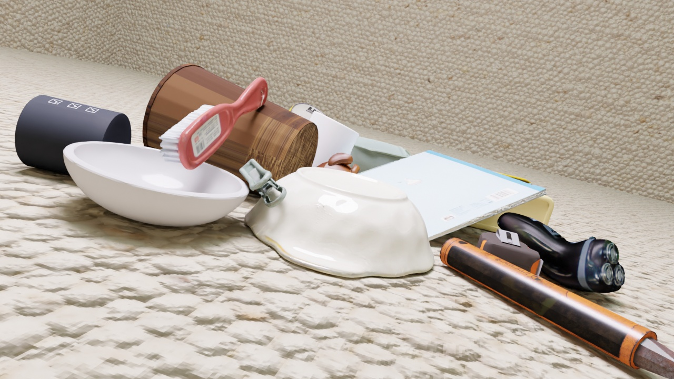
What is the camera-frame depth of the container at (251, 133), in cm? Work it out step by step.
Edges: (150, 98), (315, 153)
Actual size parallel to the image plane ≈ 20.8 cm
Size in the image = √((315 - 150)² + (153 - 98)²) = 174 px
Focal length ≈ 480 px
Depth = focal length · actual size / size in the image = 480 · 20.8 / 174 = 57.4 cm
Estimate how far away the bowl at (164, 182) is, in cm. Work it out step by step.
Edges: (62, 150), (244, 200)
Actual size parallel to the image plane ≈ 16.2 cm
Size in the image = √((244 - 62)² + (200 - 150)²) = 189 px
Depth = focal length · actual size / size in the image = 480 · 16.2 / 189 = 41.1 cm
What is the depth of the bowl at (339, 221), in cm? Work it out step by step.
Edges: (245, 215), (433, 263)
Actual size parallel to the image plane ≈ 19.1 cm
Size in the image = √((433 - 245)² + (263 - 215)²) = 194 px
Depth = focal length · actual size / size in the image = 480 · 19.1 / 194 = 47.3 cm
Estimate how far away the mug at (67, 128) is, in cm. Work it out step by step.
Edges: (19, 117), (130, 142)
Actual size parallel to the image plane ≈ 11.6 cm
Size in the image = √((130 - 19)² + (142 - 117)²) = 114 px
Depth = focal length · actual size / size in the image = 480 · 11.6 / 114 = 48.8 cm
